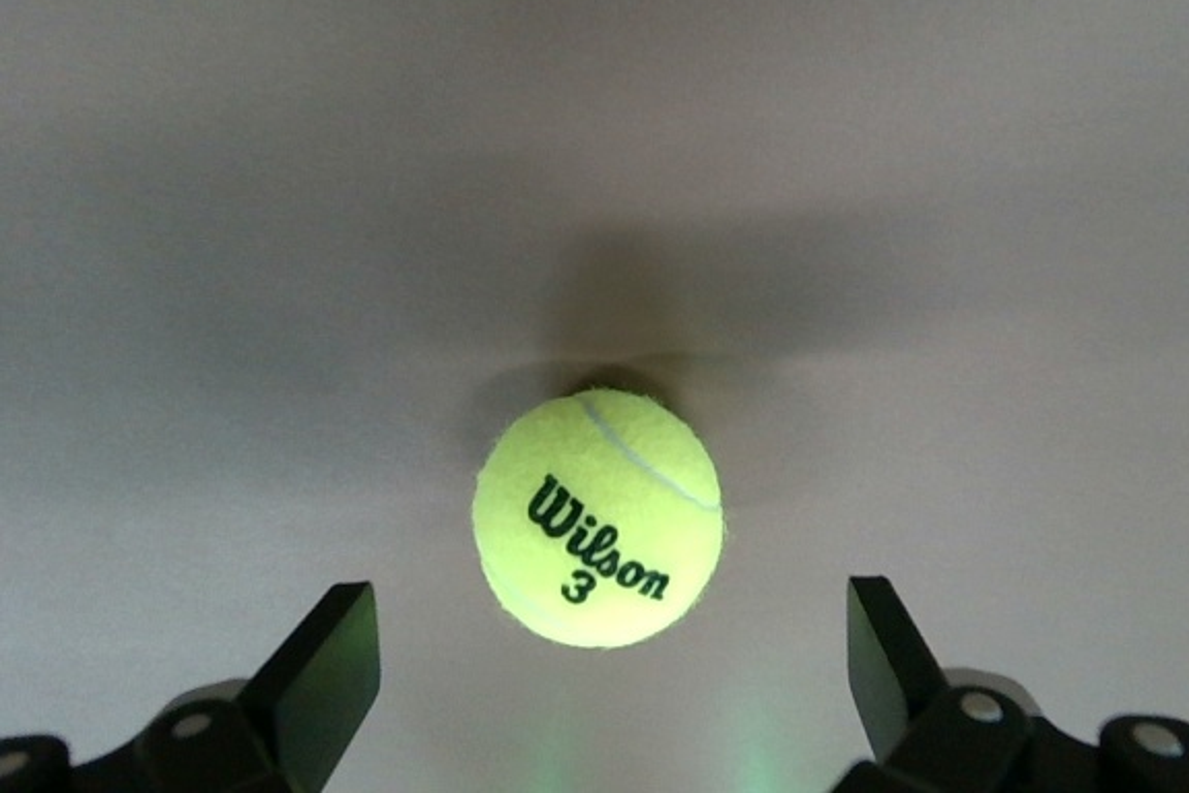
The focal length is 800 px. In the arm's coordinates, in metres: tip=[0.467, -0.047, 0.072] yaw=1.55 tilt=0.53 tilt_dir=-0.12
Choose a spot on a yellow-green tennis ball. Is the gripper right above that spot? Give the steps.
Yellow-green tennis ball: at (599, 523)
Going straight down, the gripper lands at: (630, 419)
Error right in the image ≈ -0.006 m
Error up in the image ≈ -0.012 m
Image right, in the arm's axes = (cos(yaw), sin(yaw)) = (cos(1.55), sin(1.55)) = (0.021, 1.000)
Image up, in the arm's axes = (-sin(yaw), cos(yaw)) = (-1.000, 0.021)
Move = error right · image right + error up · image up = -0.006 · (0.021, 1.000) + (-0.012) · (-1.000, 0.021) = (0.012, -0.006) m
Target = tip + move = (0.467, -0.047) + (0.012, -0.006) = (0.479, -0.053) m
Length of the move = √(0.012² + (-0.006)²) = 0.013 m
Lined up (within 0.02 m)? 0.013 < 0.02, so yes
